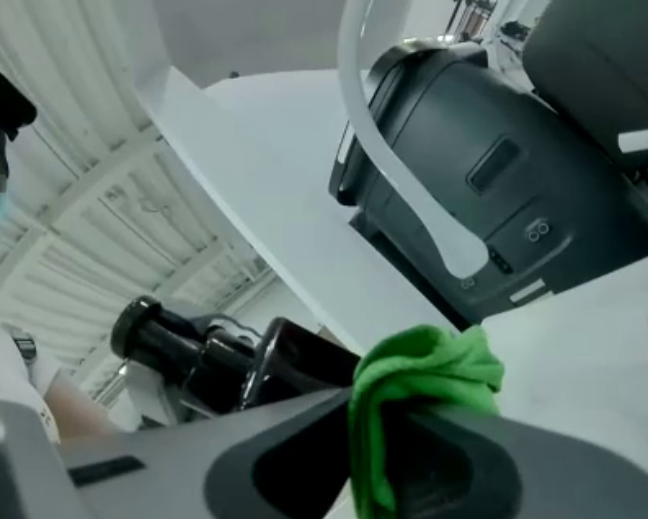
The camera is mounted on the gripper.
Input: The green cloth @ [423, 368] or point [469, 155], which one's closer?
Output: the green cloth @ [423, 368]
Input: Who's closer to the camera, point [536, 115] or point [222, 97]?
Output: point [536, 115]
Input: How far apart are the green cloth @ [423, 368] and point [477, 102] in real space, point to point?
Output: 52.5 centimeters
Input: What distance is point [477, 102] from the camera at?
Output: 37.7 centimeters
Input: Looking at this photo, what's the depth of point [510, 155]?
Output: 36.6 centimeters
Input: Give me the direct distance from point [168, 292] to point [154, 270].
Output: 33.2 centimeters
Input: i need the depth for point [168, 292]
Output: 279.9 centimeters
